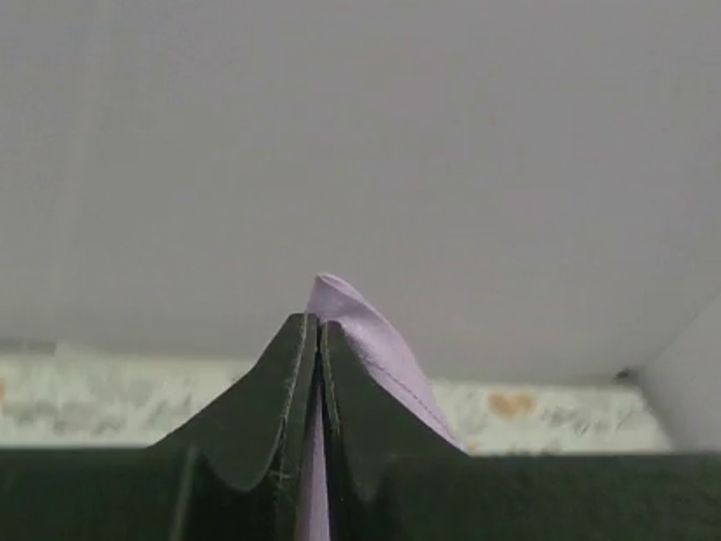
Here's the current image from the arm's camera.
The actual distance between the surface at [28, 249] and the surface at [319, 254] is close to 27.0 cm.
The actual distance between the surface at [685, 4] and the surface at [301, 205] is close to 37.7 cm.
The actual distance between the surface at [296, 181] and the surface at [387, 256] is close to 14.7 cm.
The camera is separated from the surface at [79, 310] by 65.2 cm.
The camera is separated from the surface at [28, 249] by 58.6 cm.
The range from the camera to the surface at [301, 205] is 63.7 cm.
